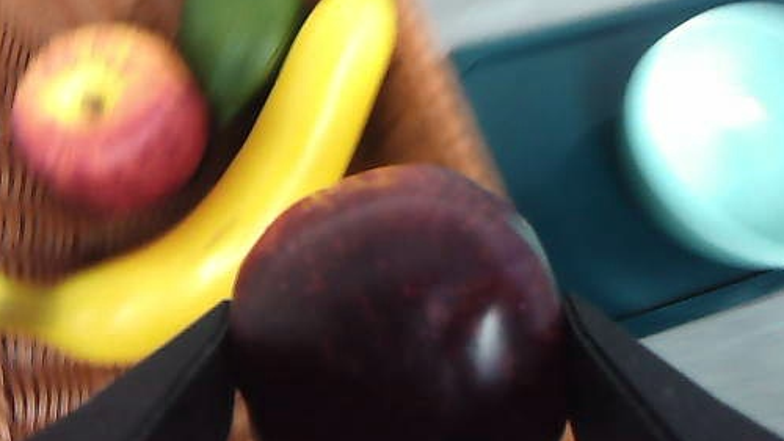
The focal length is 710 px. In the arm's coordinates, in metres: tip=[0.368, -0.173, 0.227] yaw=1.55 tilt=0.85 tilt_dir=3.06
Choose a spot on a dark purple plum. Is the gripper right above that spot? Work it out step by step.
Dark purple plum: pixel (399, 342)
Going straight down, the gripper lands at: (408, 318)
Offset right in the image ≈ -0.003 m
Offset up in the image ≈ -0.010 m
Image right, in the arm's axes = (cos(yaw), sin(yaw)) = (cos(1.55), sin(1.55)) = (0.021, 1.000)
Image up, in the arm's axes = (-sin(yaw), cos(yaw)) = (-1.000, 0.021)
Move = offset right · image right + offset up · image up = -0.003 · (0.021, 1.000) + (-0.010) · (-1.000, 0.021) = (0.010, -0.003) m
New position = tip + move = (0.368, -0.173) + (0.010, -0.003) = (0.378, -0.176) m
Distance to move = √(0.010² + (-0.003)²) = 0.010 m
Lined up (within 0.02 m)? 0.010 < 0.02, so yes
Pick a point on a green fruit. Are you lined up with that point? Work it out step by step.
Green fruit: pixel (242, 22)
Going straight down, the gripper lands at: (408, 318)
Offset right in the image ≈ -0.060 m
Offset up in the image ≈ 0.154 m
Image right, in the arm's axes = (cos(yaw), sin(yaw)) = (cos(1.55), sin(1.55)) = (0.021, 1.000)
Image up, in the arm's axes = (-sin(yaw), cos(yaw)) = (-1.000, 0.021)
Move = offset right · image right + offset up · image up = -0.060 · (0.021, 1.000) + 0.154 · (-1.000, 0.021) = (-0.155, -0.057) m
New position = tip + move = (0.368, -0.173) + (-0.155, -0.057) = (0.213, -0.230) m
Distance to move = √((-0.155)² + (-0.057)²) = 0.165 m
Lined up (within 0.02 m)? 0.165 ≥ 0.02, so no
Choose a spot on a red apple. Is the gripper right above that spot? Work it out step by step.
Red apple: pixel (110, 116)
Going straight down, the gripper lands at: (408, 318)
Offset right in the image ≈ -0.102 m
Offset up in the image ≈ 0.102 m
Image right, in the arm's axes = (cos(yaw), sin(yaw)) = (cos(1.55), sin(1.55)) = (0.021, 1.000)
Image up, in the arm's axes = (-sin(yaw), cos(yaw)) = (-1.000, 0.021)
Move = offset right · image right + offset up · image up = -0.102 · (0.021, 1.000) + 0.102 · (-1.000, 0.021) = (-0.104, -0.100) m
New position = tip + move = (0.368, -0.173) + (-0.104, -0.100) = (0.264, -0.273) m
Distance to move = √((-0.104)² + (-0.100)²) = 0.144 m
Lined up (within 0.02 m)? 0.144 ≥ 0.02, so no
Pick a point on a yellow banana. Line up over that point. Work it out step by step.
Yellow banana: pixel (226, 211)
Going straight down, the gripper lands at: (408, 318)
Offset right in the image ≈ -0.061 m
Offset up in the image ≈ 0.077 m
Image right, in the arm's axes = (cos(yaw), sin(yaw)) = (cos(1.55), sin(1.55)) = (0.021, 1.000)
Image up, in the arm's axes = (-sin(yaw), cos(yaw)) = (-1.000, 0.021)
Move = offset right · image right + offset up · image up = -0.061 · (0.021, 1.000) + 0.077 · (-1.000, 0.021) = (-0.078, -0.059) m
New position = tip + move = (0.368, -0.173) + (-0.078, -0.059) = (0.290, -0.232) m
Distance to move = √((-0.078)² + (-0.059)²) = 0.098 m
Lined up before the move (within 0.02 m)? 0.098 ≥ 0.02, so no
